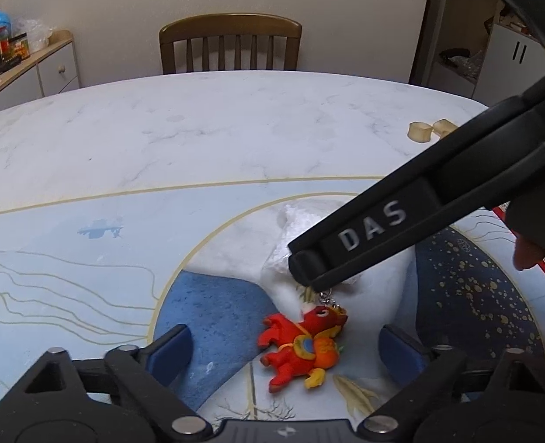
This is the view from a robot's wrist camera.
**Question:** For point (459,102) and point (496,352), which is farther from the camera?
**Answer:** point (459,102)

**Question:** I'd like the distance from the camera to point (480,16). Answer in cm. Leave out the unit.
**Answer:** 196.3

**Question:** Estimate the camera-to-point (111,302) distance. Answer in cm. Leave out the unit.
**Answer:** 17.0

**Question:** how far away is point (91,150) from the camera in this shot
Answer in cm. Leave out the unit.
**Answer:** 29.5

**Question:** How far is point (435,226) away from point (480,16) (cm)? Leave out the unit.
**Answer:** 312.0

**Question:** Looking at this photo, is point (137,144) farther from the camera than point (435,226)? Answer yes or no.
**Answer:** yes

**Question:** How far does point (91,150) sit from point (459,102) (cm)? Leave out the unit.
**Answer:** 56.9

